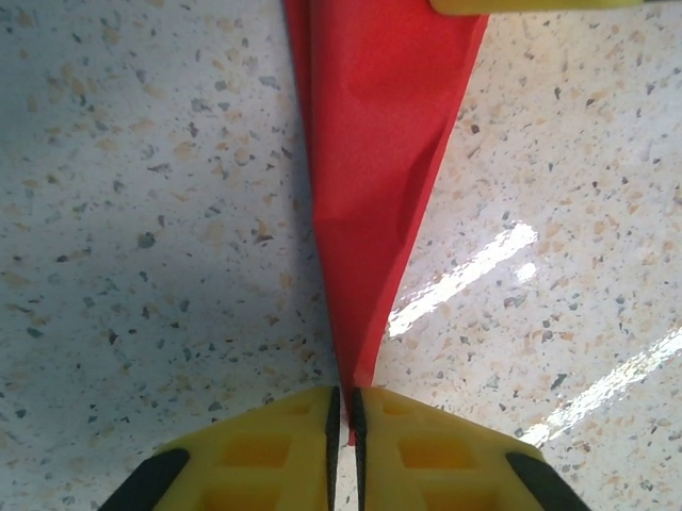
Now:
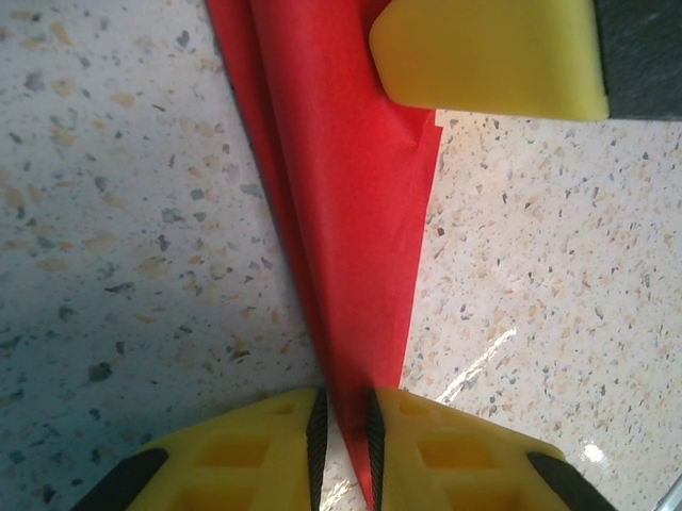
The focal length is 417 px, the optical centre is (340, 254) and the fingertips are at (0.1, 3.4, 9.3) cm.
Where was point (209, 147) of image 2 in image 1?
[229, 43]
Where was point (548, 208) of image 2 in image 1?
[620, 105]
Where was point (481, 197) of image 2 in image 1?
[525, 91]
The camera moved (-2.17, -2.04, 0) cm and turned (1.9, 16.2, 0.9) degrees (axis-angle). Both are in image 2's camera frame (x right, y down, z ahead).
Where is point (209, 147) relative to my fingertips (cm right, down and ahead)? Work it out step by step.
Same point in image 1: (229, 43)
Lens distortion: small
With the camera's turn undone = (229, 43) rotated by (-1.9, -16.2, -0.9) degrees = (88, 37)
Shift in x = 88 - 209 = -121 px
Pixels from centre = 88 - 340 = -252 px
Depth = (focal length · move right - pixels from centre · move ahead) / shift = (417 · (-2.17) - (-252) · 0) / (-121) = (-904.89 - 0) / (-121) = -904.89 / (-121) = 7.5 cm
Right of the camera = (x - centre x) · depth / focal length = (209 - 340) · 7.5 / 417 = -2.4 cm
Down from the camera = (y - centre y) · depth / focal length = (147 - 254) · 7.5 / 417 = -1.9 cm
Offset = (right, down, depth) - fingertips = (-2.4, -1.9, 7.5) - (0.1, 3.4, 9.3) = (-2.5, -5.3, -1.8) cm
Would closing now pinch that exact spot? no
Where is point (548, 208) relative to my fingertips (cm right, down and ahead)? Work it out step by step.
Same point in image 1: (620, 105)
Lens distortion: small
With the camera's turn undone = (620, 105) rotated by (-1.9, -16.2, -0.9) degrees = (469, 135)
Shift in x = 469 - 548 = -79 px
Pixels from centre = 469 - 340 = 129 px
Depth = (focal length · move right - pixels from centre · move ahead) / shift = (417 · (-2.17) - 129 · 0) / (-79) = (-904.89 - 0) / (-79) = -904.89 / (-79) = 11.5 cm
Right of the camera = (x - centre x) · depth / focal length = (548 - 340) · 11.5 / 417 = 5.7 cm
Down from the camera = (y - centre y) · depth / focal length = (208 - 254) · 11.5 / 417 = -1.3 cm
Offset = (right, down, depth) - fingertips = (5.7, -1.3, 11.5) - (0.1, 3.4, 9.3) = (5.6, -4.7, 2.2) cm
Would closing now pinch that exact spot? no
